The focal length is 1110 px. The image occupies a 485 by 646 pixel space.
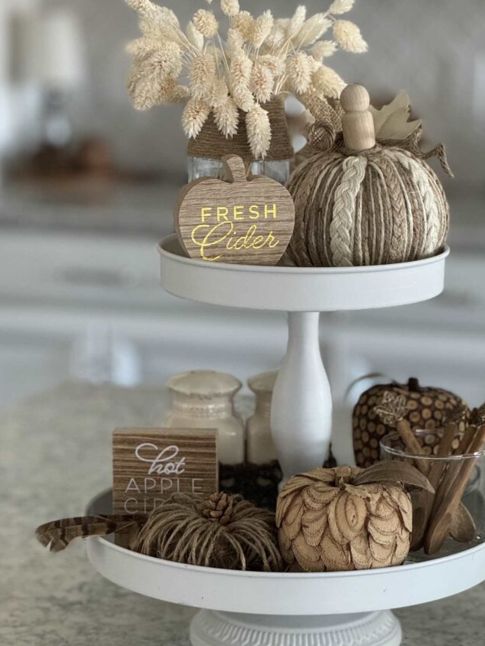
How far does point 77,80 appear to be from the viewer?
3506 millimetres

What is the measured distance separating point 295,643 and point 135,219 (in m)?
1.91

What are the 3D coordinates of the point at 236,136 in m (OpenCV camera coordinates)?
(0.00, -0.16, 0.94)

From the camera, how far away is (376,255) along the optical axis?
2.86 ft

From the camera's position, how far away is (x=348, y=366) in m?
2.64

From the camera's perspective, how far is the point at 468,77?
321 centimetres

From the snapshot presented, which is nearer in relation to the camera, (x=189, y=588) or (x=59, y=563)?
(x=189, y=588)

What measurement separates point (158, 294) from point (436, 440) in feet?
5.87

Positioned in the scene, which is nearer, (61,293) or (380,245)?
(380,245)

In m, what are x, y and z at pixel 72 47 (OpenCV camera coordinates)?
(-0.51, -0.82, 3.33)

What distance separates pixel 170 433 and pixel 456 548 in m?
0.26

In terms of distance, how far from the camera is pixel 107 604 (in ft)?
3.43

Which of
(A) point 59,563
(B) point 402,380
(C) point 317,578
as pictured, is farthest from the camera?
(B) point 402,380

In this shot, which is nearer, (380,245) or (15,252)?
(380,245)

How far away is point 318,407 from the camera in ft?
3.14

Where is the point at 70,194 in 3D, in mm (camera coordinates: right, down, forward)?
(-482, -360, 3119)

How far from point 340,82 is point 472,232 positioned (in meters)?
1.66

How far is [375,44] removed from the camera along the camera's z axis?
10.7 feet

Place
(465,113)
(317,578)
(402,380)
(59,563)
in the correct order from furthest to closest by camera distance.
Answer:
(465,113), (402,380), (59,563), (317,578)

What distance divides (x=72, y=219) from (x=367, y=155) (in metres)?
1.93

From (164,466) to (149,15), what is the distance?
0.37 m

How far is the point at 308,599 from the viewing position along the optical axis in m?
0.83

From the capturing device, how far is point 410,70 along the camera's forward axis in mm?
3247
